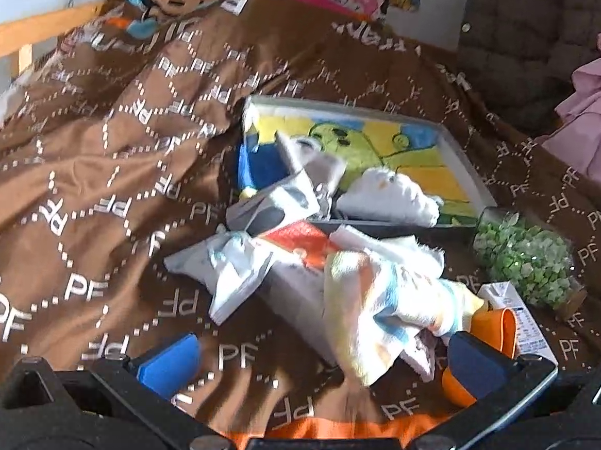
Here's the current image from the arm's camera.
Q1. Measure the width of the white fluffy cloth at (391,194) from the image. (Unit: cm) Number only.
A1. 11.2

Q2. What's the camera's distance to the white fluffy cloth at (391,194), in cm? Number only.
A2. 45.8

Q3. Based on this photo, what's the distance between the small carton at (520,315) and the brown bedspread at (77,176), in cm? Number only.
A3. 44.4

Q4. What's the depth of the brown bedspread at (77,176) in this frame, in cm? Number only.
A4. 28.9

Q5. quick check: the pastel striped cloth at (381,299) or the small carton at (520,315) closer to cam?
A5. pastel striped cloth

